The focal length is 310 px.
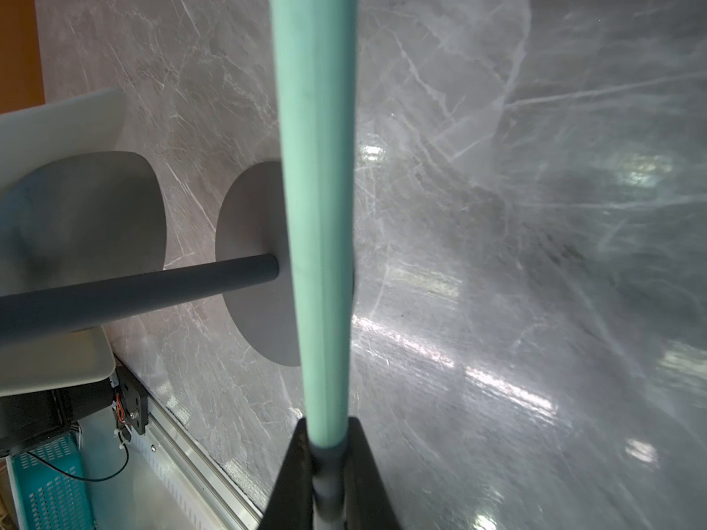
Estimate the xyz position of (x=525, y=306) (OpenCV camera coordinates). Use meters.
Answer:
(0.075, 0.017, 0.143)

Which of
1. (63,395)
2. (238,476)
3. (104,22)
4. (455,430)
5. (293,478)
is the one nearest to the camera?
(293,478)

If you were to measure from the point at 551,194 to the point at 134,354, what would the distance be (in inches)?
19.48

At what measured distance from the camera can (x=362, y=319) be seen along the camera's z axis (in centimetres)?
19.1

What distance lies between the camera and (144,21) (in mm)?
280

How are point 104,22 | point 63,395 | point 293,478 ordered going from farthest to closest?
1. point 63,395
2. point 104,22
3. point 293,478

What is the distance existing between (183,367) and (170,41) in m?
0.305

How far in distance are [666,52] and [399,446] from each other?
201 mm

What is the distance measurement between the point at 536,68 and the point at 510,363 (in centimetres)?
11.8

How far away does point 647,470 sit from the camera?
0.129 metres

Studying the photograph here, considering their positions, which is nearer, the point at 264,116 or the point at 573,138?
the point at 573,138

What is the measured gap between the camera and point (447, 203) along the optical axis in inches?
6.04

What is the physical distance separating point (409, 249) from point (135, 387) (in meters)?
0.443

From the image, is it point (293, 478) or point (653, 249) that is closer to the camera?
point (293, 478)

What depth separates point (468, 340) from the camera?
0.518 feet

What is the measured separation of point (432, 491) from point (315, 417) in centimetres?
14.2

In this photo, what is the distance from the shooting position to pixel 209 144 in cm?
24.9

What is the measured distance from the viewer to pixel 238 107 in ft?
0.735

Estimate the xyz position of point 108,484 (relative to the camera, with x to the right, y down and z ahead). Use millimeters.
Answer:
(-481, 401, 569)

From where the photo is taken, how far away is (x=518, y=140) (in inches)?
5.29

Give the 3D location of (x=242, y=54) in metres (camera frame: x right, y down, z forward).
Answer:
(-0.082, -0.144, 0.215)

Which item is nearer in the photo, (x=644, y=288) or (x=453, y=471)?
(x=644, y=288)

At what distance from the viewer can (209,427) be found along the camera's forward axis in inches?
12.36
